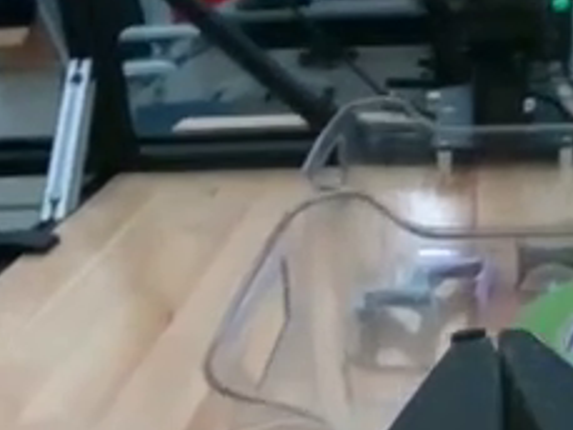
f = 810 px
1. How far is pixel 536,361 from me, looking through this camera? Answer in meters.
approximately 0.089 m
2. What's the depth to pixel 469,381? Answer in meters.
approximately 0.084 m
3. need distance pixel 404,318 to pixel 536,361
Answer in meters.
approximately 0.379 m
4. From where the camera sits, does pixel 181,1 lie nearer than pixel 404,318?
no
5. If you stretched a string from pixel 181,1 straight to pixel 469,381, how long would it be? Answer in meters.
approximately 0.681 m
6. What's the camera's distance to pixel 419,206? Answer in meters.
approximately 0.631 m
